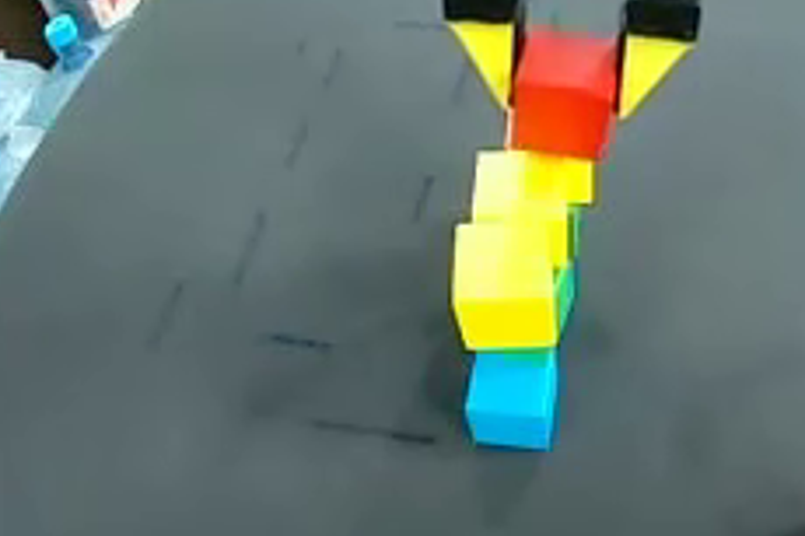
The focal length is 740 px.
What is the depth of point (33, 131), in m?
1.073
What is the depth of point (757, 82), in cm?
38.6
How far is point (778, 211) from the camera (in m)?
0.337
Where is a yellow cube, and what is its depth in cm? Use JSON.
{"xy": [502, 275], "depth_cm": 22.3}
